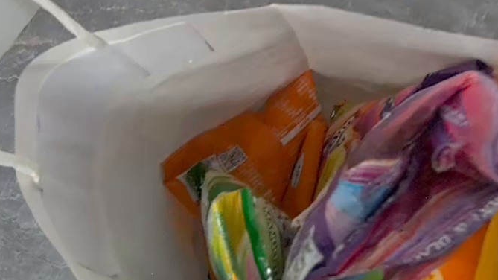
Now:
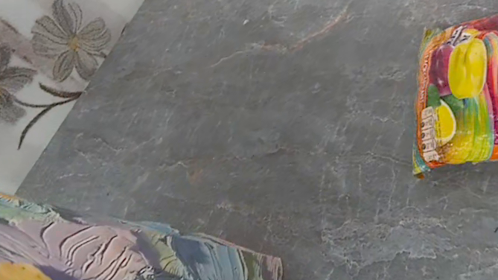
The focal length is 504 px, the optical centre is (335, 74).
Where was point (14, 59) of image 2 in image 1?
out of view
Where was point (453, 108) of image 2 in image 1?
out of view
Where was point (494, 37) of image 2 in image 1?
out of view
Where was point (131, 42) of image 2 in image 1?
out of view
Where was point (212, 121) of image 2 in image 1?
out of view
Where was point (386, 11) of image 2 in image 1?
out of view
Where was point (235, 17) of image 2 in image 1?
out of view
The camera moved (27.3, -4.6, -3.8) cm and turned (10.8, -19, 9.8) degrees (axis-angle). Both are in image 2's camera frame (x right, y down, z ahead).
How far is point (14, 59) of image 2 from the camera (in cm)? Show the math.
In image 1: out of view, so can't triangulate
Depth ≈ 63.6 cm
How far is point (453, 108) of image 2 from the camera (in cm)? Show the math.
In image 1: out of view, so can't triangulate
Depth ≈ 36.4 cm
